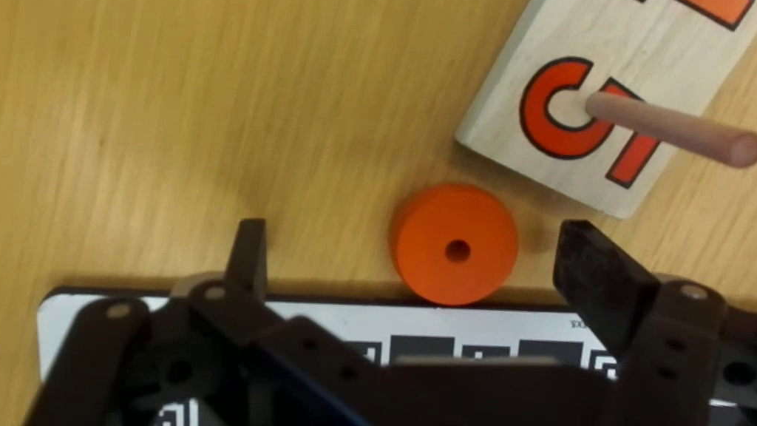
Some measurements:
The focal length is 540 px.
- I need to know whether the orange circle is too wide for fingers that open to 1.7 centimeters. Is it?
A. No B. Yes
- B
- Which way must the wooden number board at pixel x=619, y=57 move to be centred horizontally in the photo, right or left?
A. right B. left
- B
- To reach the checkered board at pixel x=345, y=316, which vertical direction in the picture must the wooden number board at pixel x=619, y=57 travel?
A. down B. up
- A
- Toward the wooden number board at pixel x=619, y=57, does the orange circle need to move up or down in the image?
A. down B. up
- B
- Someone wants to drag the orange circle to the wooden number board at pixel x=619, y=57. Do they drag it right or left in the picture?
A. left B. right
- B
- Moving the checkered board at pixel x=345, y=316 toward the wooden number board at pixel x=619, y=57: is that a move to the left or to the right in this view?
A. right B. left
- A
